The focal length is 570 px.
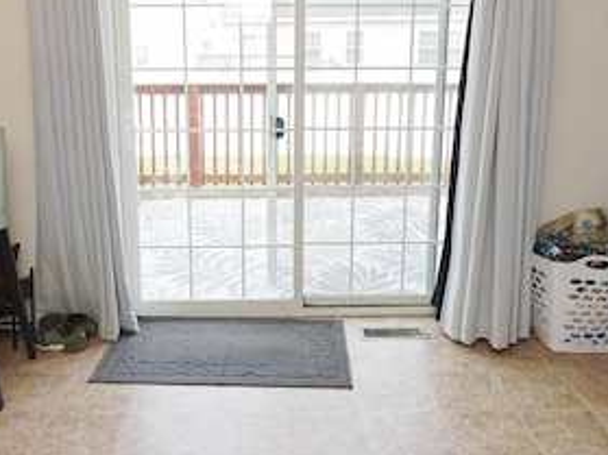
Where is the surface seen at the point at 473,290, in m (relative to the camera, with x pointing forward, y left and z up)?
(2.83, -0.81, -0.28)

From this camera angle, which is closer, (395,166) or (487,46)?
(487,46)

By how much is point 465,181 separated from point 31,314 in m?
2.25

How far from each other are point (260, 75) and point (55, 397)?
173 cm

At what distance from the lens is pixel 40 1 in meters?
2.43

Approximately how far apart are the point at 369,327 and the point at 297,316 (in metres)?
0.38

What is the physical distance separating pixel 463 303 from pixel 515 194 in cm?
59

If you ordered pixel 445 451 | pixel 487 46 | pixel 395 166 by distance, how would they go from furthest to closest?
pixel 395 166 → pixel 487 46 → pixel 445 451

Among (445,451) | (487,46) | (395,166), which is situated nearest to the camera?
(445,451)

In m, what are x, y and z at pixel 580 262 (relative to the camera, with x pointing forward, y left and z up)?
(2.75, -1.27, -0.14)

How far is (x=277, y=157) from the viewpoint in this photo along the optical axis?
2.93 metres

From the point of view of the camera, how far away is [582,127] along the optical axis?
2.86 meters

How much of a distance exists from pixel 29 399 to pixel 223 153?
1.41 meters

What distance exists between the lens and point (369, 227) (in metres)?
3.19

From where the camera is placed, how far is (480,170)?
2.71m

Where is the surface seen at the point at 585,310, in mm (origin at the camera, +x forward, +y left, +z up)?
(2798, -1304, -365)

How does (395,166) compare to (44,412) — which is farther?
(395,166)

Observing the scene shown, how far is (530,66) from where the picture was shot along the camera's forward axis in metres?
2.60

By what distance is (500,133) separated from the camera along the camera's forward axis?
105 inches

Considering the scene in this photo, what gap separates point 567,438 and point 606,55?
176 centimetres

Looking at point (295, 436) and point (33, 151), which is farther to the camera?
point (33, 151)

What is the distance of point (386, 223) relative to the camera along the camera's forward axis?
3185 millimetres

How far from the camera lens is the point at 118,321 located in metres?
2.87
